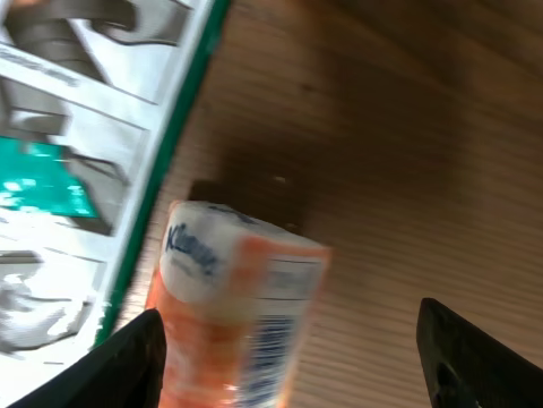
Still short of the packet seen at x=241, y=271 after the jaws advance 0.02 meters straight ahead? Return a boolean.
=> false
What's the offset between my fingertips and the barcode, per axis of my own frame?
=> left: 0.00 meters; down: 0.01 meters; forward: 0.00 meters
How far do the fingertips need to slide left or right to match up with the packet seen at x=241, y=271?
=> left: 0.01 meters
